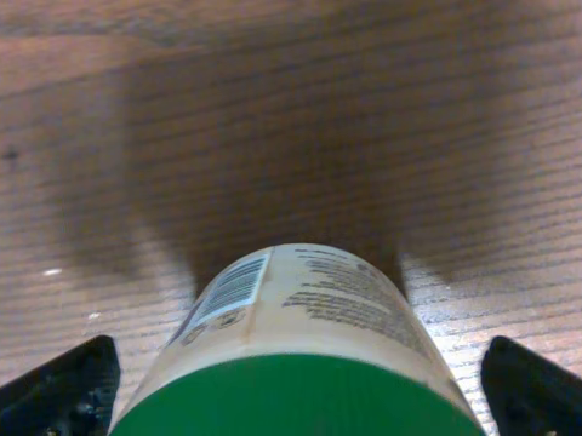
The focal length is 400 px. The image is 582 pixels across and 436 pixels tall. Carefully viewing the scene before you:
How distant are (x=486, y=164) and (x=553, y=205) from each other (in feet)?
0.07

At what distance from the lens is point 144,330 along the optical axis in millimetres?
119

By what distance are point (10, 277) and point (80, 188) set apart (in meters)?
0.04

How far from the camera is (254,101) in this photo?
0.10m

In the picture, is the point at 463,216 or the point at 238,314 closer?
the point at 238,314

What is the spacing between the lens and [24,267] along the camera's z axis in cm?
11.6

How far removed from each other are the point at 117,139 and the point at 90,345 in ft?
0.17

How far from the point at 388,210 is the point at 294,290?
43 millimetres

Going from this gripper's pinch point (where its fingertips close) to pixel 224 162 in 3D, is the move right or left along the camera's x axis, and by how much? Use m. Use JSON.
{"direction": "left", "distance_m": 0.018}

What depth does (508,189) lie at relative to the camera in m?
0.10

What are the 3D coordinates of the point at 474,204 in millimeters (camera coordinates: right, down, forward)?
(50, -4, 106)

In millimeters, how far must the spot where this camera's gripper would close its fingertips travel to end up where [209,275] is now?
35

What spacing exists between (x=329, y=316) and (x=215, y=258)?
0.174ft

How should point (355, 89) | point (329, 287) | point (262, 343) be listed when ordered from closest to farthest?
point (262, 343), point (329, 287), point (355, 89)

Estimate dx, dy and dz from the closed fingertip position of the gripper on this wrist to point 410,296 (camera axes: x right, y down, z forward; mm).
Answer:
(34, -11, 18)

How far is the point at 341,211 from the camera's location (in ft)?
0.36

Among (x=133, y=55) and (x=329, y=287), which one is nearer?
(x=329, y=287)

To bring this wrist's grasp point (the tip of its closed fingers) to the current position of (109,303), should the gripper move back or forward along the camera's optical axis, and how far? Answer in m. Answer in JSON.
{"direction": "forward", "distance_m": 0.022}

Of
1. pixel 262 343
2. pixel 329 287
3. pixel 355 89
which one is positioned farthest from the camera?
pixel 355 89

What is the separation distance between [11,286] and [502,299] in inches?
5.67

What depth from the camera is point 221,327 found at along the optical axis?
6.9cm

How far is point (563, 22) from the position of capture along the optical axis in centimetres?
9.5

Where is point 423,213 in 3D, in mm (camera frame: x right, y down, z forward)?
(36, -1, 107)

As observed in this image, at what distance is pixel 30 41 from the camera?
0.10m

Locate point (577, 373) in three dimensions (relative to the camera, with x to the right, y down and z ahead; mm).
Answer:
(87, 47, 116)

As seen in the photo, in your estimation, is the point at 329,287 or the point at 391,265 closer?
the point at 329,287

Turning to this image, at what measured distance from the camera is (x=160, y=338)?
11.9cm
